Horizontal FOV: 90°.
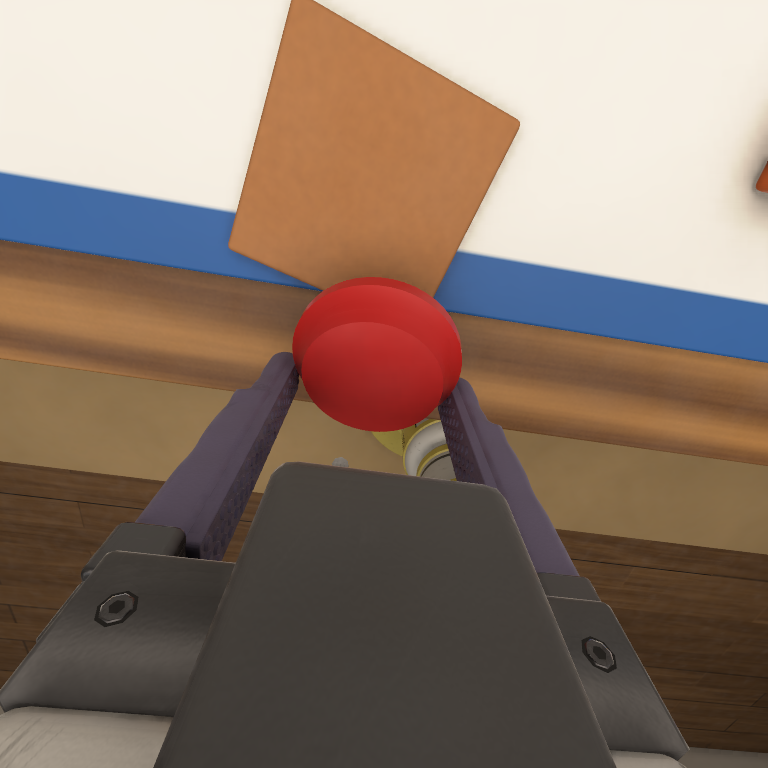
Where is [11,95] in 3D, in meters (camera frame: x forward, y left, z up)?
(0.149, 0.146, 0.113)

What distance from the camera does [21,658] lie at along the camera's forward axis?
167.5cm

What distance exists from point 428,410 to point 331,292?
0.056m

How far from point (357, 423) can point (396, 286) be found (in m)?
0.056

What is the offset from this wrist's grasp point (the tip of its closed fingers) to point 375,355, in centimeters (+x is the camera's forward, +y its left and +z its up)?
(-4.2, -0.3, 0.9)

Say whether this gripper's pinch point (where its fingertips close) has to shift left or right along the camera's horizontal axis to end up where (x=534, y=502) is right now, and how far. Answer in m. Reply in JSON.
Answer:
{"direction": "right", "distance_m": 0.045}

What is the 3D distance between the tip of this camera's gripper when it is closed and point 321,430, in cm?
101.8

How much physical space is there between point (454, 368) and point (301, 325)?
5.9cm

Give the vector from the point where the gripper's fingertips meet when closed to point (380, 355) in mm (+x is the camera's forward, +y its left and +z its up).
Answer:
(-42, -4, 9)

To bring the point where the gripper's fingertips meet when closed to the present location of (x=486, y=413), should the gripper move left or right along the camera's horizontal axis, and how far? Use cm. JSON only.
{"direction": "right", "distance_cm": 6.4}

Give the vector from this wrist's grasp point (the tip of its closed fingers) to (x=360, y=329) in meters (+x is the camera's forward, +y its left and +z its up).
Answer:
(-0.045, 0.002, 0.017)

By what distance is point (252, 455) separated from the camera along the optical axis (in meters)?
0.104

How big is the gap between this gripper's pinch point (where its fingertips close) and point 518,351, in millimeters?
86

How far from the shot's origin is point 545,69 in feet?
0.480

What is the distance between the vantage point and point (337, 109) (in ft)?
0.484

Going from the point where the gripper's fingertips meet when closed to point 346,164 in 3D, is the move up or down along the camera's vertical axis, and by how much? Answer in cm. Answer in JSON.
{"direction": "up", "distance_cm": 8.9}

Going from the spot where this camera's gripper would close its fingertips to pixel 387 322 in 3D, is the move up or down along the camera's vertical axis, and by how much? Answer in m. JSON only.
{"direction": "up", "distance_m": 0.019}

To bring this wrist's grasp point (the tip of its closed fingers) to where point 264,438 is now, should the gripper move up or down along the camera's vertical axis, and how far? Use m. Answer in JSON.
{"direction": "down", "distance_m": 0.017}

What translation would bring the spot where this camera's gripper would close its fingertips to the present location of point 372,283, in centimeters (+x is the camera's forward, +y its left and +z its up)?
(-4.1, -0.2, 3.3)

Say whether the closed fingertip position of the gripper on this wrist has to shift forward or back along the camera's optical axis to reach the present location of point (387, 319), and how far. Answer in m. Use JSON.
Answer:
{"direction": "back", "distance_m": 0.045}
